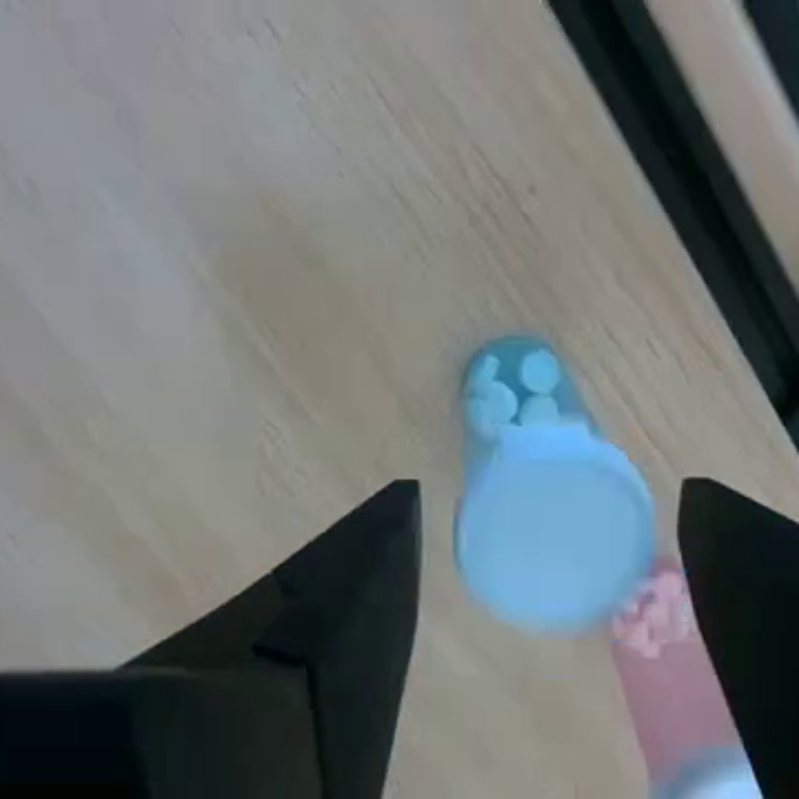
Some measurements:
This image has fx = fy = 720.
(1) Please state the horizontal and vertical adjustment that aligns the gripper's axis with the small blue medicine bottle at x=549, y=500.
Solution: Left: 0.2 inches / up: 0.4 inches
